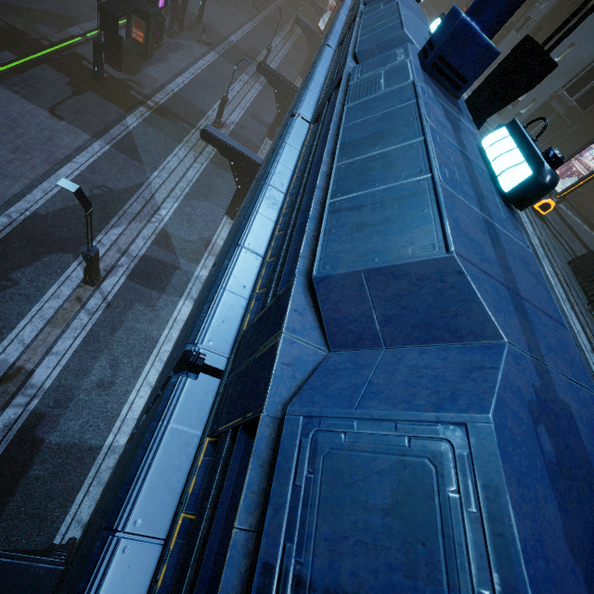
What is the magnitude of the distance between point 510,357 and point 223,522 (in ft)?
5.59

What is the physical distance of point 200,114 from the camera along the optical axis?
24547 millimetres

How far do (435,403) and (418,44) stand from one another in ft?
21.9

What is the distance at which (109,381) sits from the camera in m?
12.6

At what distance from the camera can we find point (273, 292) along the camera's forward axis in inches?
109

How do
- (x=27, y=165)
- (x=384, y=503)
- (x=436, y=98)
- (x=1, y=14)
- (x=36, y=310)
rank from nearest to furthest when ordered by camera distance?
(x=384, y=503) → (x=436, y=98) → (x=36, y=310) → (x=27, y=165) → (x=1, y=14)

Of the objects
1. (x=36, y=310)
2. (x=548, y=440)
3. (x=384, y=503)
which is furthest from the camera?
(x=36, y=310)

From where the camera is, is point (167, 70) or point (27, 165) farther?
point (167, 70)

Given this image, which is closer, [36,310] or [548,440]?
[548,440]

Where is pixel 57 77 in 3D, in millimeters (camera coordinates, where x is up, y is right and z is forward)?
(13996, -15298, 18938)

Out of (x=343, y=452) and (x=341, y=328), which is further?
(x=341, y=328)

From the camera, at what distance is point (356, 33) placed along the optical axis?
280 inches

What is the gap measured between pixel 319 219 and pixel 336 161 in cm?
91

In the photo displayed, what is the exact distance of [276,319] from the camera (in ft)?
7.09

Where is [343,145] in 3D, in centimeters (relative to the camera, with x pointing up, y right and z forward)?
(171, 53, 335)

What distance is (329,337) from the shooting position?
2023 mm

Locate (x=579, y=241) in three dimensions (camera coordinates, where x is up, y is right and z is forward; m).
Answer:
(2.76, 14.11, 14.83)

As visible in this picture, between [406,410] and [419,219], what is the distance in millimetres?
1353

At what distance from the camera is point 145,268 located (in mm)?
15781

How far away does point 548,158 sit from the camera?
9.07 feet

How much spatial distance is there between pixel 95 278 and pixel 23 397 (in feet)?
17.7

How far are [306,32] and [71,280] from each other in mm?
39152

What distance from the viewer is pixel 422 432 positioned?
1258 millimetres
